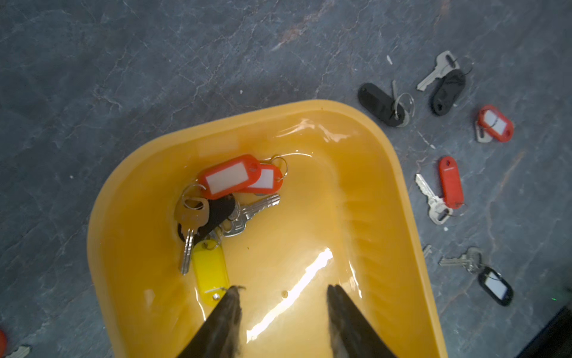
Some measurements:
How far do I need to slide sideways to line up with the yellow tag at pixel (210, 266)?
57 mm to the left
How far do I need to slide sideways to line up with the keys at pixel (223, 204)?
47 mm to the left
How far do I need to slide sideways to line up with the storage box at pixel (124, 263)?
82 mm to the left
What forward advance puts the fingertips level with the storage box at pixel (124, 263)?
11 mm
